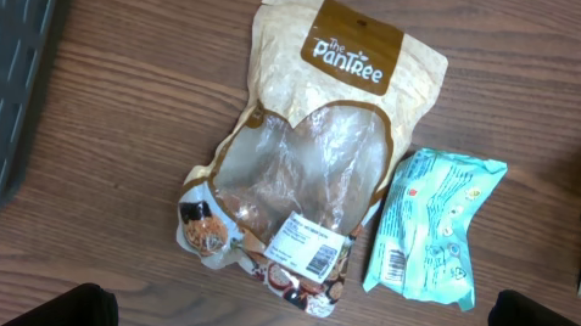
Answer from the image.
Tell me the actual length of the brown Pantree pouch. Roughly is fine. 21 centimetres
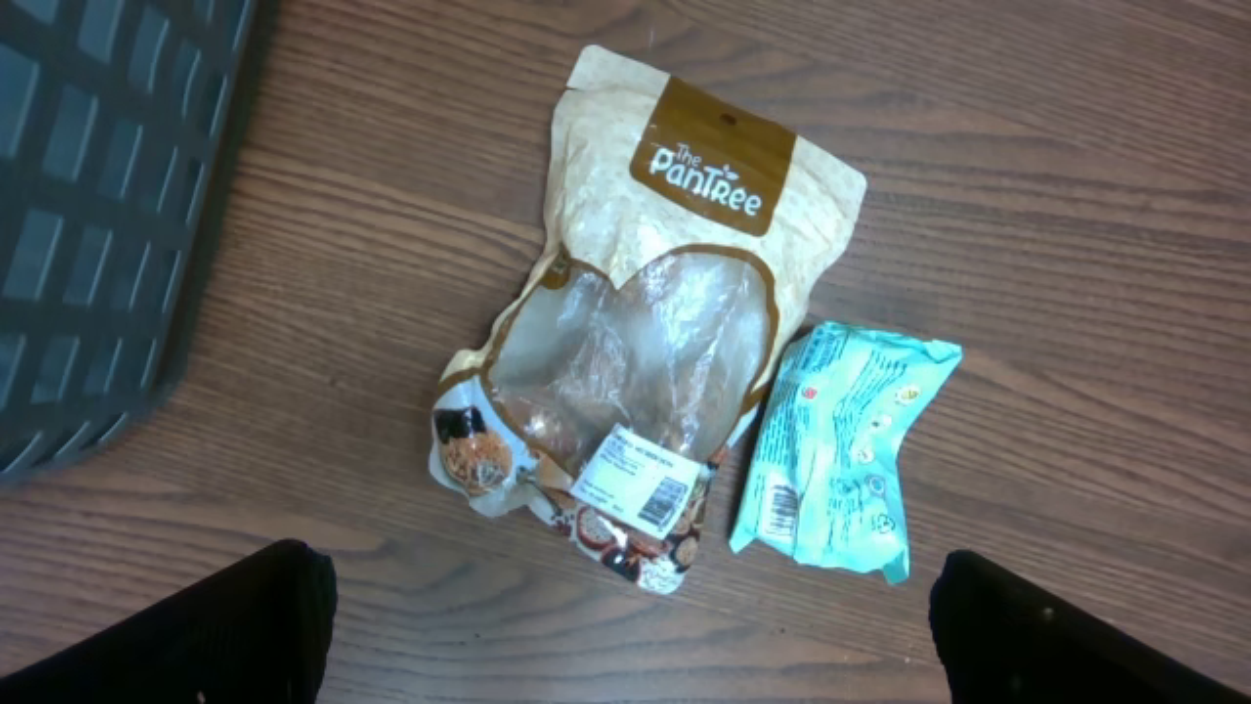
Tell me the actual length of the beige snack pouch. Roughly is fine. 21 centimetres
